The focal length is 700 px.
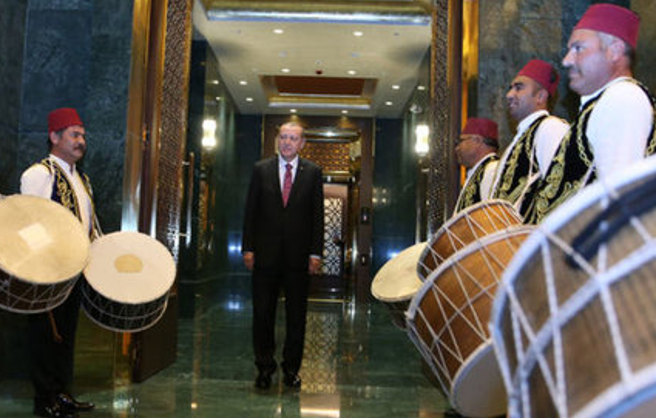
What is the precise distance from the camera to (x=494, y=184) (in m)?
3.02

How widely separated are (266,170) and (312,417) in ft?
5.49

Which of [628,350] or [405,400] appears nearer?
[628,350]

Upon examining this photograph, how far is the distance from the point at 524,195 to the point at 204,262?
8.49 meters

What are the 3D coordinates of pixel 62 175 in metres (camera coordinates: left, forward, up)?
(1.32, 3.39, 0.17)

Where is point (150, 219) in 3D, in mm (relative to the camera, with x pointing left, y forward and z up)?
(1178, 4588, -72)

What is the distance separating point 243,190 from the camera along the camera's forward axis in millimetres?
14311

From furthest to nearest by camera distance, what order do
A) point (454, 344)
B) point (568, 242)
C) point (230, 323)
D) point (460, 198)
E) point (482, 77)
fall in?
point (230, 323) > point (482, 77) > point (460, 198) > point (454, 344) > point (568, 242)

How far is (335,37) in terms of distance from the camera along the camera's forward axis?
949 cm

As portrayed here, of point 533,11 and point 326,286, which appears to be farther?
point 326,286

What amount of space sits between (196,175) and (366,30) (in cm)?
297

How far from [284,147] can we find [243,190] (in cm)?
992

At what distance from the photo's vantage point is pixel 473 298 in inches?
66.3

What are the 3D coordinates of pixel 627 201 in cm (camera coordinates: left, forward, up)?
(-35, 86, 1)

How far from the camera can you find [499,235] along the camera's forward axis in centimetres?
173

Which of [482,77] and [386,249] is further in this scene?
[386,249]

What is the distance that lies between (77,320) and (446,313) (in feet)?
8.72

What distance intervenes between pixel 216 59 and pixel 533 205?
8.72 m

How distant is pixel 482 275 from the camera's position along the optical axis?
1706 mm

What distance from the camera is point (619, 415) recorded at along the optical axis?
74 centimetres

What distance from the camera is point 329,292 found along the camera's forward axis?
49.6 ft

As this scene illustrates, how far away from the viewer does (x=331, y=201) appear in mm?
17750

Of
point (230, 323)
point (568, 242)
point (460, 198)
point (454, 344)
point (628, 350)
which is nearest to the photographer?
point (628, 350)
